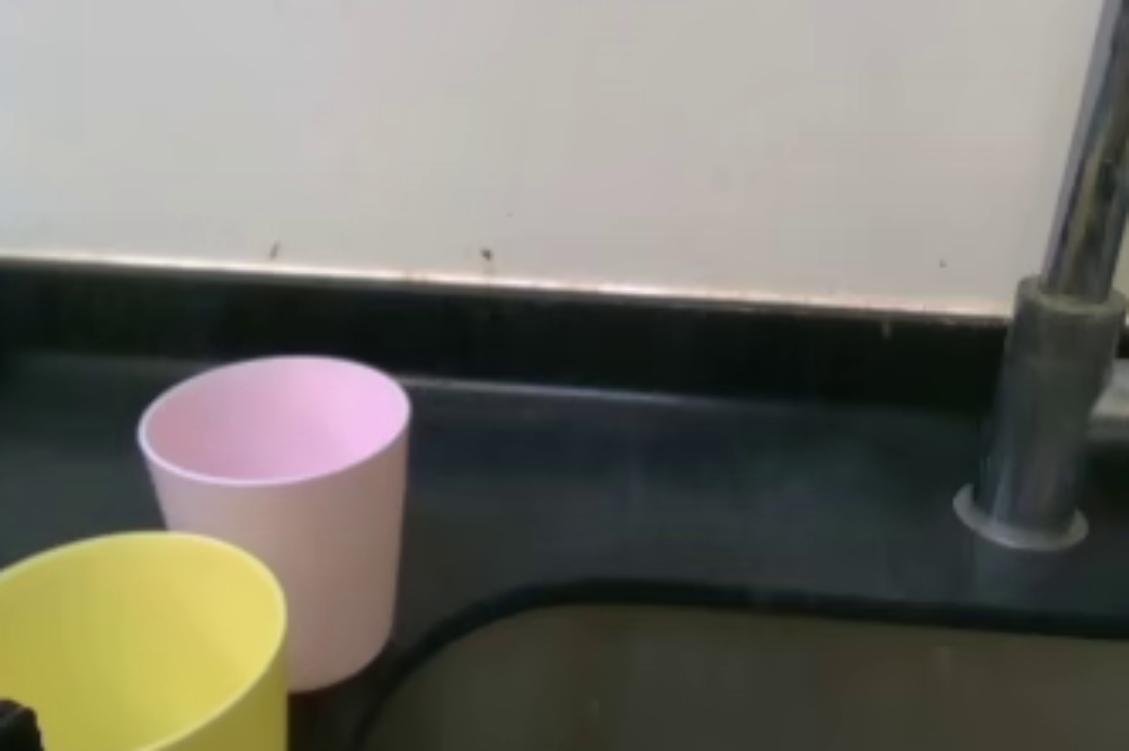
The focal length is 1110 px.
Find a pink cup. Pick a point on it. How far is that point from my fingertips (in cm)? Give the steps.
Where the fingertips would meet: at (596, 740), depth ~ 9.9 cm
Pink cup: at (278, 434), depth ~ 34.0 cm
Forward = object depth - fingertip depth = 34.0 - 9.9 = 24.1 cm
Right of the fingertips ~ -9.7 cm
Down from the fingertips ~ -2.0 cm
Total distance = sqrt(forward**2 + right**2 + down**2) = sqrt(24.1**2 + (-9.7)**2 + (-2.0)**2) = 26.1 cm
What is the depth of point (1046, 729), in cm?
37.6
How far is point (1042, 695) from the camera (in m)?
0.373
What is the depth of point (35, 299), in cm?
50.8
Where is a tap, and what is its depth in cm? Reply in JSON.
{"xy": [1083, 394], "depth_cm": 37.9}
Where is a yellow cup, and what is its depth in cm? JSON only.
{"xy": [119, 630], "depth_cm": 26.0}
